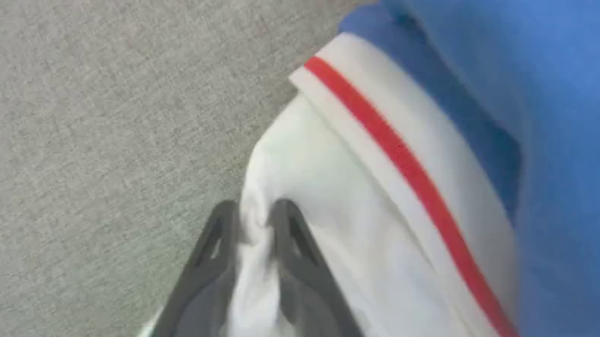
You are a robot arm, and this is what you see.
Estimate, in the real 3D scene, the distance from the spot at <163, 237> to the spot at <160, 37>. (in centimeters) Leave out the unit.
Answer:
6.0
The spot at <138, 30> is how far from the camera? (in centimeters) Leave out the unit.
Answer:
10.8
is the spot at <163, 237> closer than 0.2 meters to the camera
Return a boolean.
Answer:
true
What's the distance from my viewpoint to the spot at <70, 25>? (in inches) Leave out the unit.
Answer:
4.4
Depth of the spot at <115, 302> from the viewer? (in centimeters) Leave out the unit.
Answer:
10.6
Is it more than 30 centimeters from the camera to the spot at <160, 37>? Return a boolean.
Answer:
false
